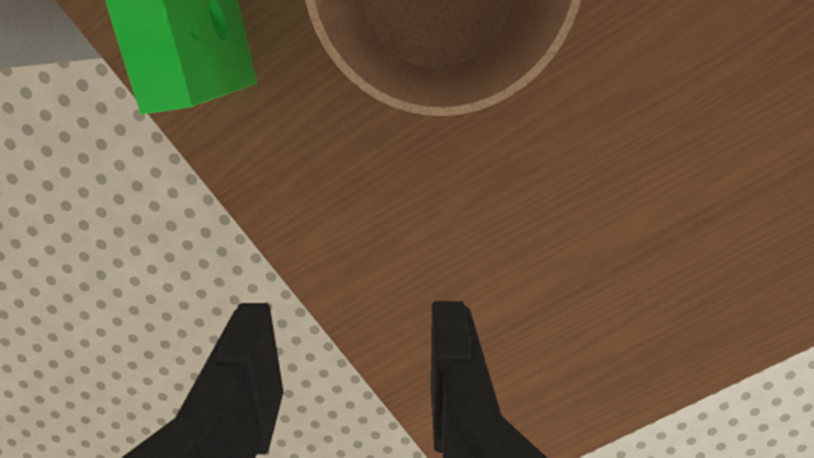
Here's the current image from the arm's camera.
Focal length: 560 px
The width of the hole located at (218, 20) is 0.7 inches.
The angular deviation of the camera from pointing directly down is 20°.
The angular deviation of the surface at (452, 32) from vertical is 90°.
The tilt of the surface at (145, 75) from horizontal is 0°.
